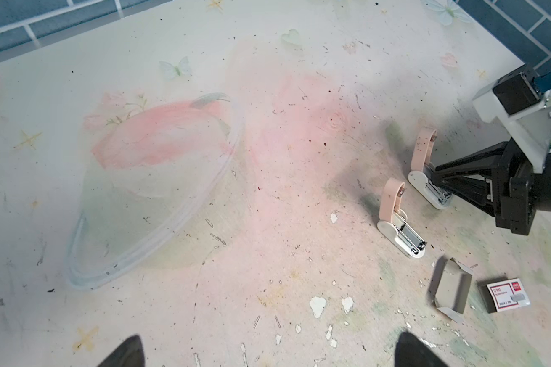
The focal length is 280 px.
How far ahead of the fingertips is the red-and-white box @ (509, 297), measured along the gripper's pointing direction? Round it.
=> 0.19 m
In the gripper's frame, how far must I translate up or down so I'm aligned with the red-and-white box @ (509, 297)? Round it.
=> 0.19 m down
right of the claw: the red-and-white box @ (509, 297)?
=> Yes
